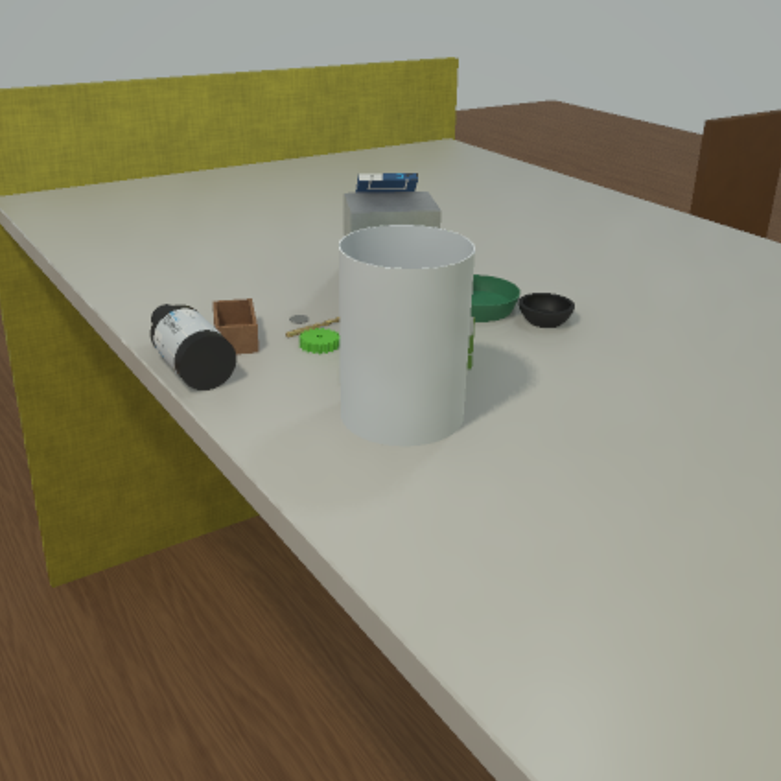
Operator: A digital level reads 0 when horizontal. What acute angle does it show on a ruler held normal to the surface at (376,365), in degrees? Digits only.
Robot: 0
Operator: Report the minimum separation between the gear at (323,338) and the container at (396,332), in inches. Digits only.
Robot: 3.6
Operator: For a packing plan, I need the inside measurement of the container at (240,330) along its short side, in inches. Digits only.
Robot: 1.4
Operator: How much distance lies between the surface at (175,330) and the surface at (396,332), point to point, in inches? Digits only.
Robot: 9.8
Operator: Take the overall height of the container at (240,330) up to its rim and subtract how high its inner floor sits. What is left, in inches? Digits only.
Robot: 1.1
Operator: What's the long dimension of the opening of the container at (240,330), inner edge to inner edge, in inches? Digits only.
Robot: 2.6
